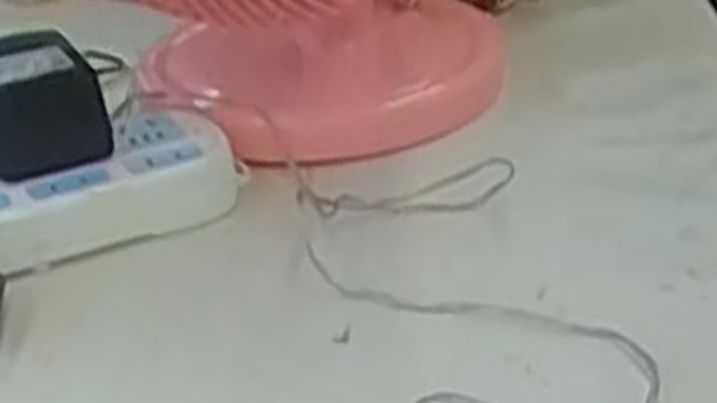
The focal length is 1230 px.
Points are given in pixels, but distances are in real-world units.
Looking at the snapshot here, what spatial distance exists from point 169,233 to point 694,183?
0.761 feet

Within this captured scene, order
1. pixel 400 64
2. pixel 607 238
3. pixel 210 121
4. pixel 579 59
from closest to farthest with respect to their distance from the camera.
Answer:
pixel 607 238, pixel 210 121, pixel 579 59, pixel 400 64

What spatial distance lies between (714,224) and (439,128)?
0.16 metres

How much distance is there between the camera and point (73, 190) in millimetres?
537

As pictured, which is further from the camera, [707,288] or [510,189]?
[510,189]

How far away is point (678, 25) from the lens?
0.68 meters

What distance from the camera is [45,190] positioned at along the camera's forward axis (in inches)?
21.05

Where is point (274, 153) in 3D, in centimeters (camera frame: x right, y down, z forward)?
(-3.9, -2.2, 58.8)

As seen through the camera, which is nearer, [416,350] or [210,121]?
[416,350]

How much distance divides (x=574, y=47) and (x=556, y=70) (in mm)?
15

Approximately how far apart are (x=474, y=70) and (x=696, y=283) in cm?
21.0

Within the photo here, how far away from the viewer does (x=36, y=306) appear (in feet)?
1.65

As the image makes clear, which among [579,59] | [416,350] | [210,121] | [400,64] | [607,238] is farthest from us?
[400,64]

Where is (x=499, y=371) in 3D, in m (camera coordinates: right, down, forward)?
(0.051, 0.062, 0.444)

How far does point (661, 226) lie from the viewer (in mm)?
500

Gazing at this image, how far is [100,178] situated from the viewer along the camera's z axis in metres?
0.54

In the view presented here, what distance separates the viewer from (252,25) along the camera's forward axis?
23.92 inches

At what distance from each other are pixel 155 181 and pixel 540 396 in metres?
0.21

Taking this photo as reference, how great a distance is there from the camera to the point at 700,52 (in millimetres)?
646

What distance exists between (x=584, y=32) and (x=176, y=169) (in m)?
0.25

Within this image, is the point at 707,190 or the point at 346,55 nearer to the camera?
the point at 707,190

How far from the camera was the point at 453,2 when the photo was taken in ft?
2.46

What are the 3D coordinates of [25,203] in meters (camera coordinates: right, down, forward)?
(-0.139, 0.001, 0.527)
